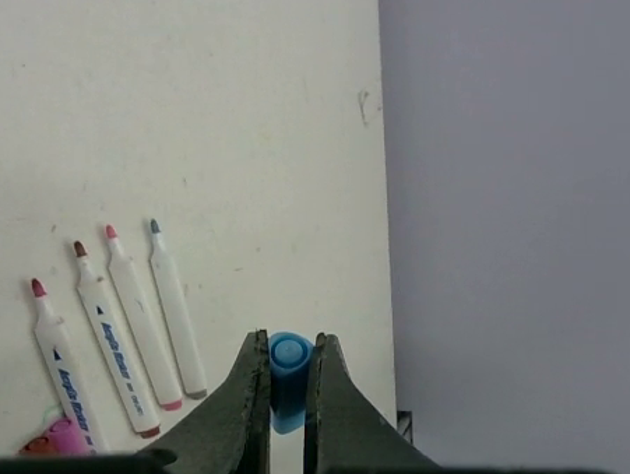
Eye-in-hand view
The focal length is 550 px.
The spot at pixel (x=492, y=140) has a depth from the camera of 738 millimeters.
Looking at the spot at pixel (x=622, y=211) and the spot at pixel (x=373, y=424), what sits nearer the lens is the spot at pixel (x=373, y=424).
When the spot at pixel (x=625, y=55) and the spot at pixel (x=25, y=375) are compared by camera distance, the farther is the spot at pixel (x=625, y=55).
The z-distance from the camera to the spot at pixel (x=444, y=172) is 766 millimeters.
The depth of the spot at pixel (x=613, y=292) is 687 millimeters.
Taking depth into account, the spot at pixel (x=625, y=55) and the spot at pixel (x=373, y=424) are 740 millimeters apart.
